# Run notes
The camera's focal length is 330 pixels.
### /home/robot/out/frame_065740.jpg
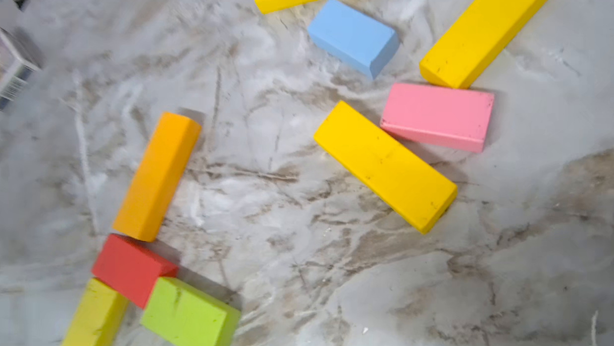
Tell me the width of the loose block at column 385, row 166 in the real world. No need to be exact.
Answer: approximately 3 cm
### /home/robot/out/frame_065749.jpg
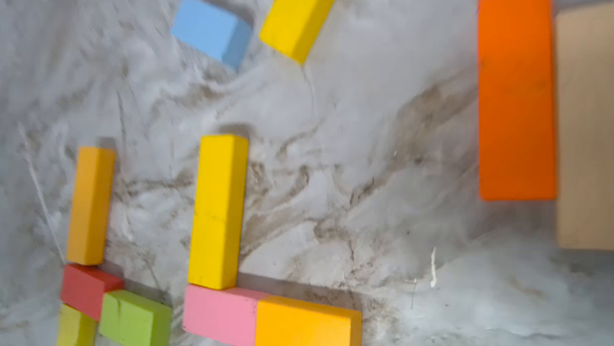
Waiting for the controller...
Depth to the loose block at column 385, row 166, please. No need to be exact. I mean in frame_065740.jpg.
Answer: approximately 19 cm
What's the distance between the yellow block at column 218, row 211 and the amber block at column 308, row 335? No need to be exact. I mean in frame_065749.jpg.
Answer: approximately 9 cm
